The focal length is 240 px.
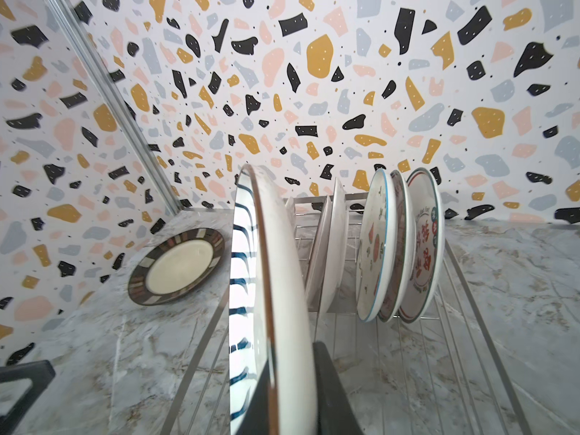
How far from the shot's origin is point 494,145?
1.422 ft

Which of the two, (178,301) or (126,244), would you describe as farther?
(126,244)

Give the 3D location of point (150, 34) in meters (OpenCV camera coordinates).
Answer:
(-0.313, -0.385, 0.556)

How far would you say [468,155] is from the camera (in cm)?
45.9

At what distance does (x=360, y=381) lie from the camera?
1.069 feet

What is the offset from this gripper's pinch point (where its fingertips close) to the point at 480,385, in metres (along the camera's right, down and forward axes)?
(0.231, 0.142, 0.196)

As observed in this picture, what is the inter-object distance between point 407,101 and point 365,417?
18.73 inches

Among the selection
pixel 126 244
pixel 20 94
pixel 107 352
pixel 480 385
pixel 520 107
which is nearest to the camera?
pixel 480 385

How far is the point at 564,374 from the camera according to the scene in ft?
0.912

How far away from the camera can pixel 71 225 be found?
628mm

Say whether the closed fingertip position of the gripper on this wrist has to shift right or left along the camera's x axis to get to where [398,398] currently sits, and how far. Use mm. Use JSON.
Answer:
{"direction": "right", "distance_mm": 134}

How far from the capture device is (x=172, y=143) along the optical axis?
0.724 metres

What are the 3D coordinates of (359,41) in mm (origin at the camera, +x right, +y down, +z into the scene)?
(123, -292, 425)

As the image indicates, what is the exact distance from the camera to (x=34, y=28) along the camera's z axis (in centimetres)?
55.5

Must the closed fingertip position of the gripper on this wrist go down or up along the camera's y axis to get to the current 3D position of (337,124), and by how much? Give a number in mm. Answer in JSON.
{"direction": "up", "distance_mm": 238}

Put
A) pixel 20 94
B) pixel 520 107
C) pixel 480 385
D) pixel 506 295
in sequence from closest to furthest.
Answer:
1. pixel 480 385
2. pixel 506 295
3. pixel 520 107
4. pixel 20 94

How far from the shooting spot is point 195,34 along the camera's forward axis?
20.56 inches

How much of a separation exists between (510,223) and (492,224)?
3.3 cm

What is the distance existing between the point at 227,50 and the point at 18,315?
703 millimetres

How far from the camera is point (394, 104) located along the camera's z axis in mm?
459

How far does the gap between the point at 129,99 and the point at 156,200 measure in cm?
28.6

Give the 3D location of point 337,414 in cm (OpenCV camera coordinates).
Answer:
(1.2, 4.6, 6.1)

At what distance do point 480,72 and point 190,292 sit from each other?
657 millimetres

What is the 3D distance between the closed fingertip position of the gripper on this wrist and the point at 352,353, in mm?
307

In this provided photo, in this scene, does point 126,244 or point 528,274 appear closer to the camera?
point 528,274

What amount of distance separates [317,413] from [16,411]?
265 mm

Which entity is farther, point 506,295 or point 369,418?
point 506,295
